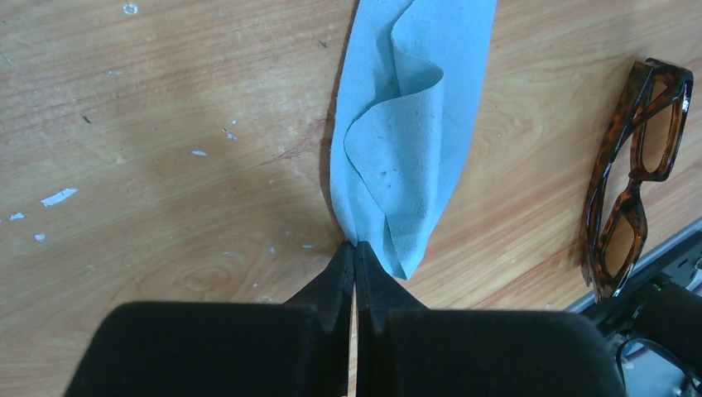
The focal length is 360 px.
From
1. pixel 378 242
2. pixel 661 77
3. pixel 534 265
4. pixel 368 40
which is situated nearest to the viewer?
pixel 368 40

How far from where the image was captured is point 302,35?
4.33 inches

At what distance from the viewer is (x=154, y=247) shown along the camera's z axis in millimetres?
115

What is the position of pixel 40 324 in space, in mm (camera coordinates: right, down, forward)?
(-98, 38, 109)

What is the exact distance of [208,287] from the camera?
5.12 inches

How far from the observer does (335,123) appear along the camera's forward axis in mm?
125

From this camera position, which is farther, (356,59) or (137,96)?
(356,59)

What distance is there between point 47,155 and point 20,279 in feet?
0.13

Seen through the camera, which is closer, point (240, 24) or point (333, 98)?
point (240, 24)

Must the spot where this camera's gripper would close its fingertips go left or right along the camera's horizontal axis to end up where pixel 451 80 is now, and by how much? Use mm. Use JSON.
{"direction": "right", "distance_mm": 37}

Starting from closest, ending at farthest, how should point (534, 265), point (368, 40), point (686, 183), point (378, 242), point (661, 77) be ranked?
point (368, 40), point (378, 242), point (661, 77), point (534, 265), point (686, 183)

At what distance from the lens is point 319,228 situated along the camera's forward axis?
5.59 inches

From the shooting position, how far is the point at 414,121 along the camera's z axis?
0.13 metres

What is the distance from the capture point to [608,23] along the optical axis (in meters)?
0.17

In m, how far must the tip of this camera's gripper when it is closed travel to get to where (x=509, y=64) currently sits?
0.10

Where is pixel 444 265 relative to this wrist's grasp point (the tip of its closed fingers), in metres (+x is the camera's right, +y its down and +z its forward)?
(0.046, 0.015, 0.039)

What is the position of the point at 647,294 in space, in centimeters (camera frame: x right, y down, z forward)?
(25.7, 8.1, 31.2)

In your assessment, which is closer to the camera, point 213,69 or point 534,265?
point 213,69

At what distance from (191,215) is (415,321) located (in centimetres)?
10.3

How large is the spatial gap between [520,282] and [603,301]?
13.2cm

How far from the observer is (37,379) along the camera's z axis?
115 millimetres

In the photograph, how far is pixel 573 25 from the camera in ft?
0.53

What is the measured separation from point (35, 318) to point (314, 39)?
0.12 metres

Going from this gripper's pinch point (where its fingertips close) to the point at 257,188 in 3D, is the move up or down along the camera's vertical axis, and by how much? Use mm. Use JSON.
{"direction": "up", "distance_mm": 23}

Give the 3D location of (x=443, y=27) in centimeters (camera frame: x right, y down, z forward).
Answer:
(3.0, -6.2, 12.6)

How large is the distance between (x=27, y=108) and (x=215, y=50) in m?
0.05

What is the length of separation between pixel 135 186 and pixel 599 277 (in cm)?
26.2
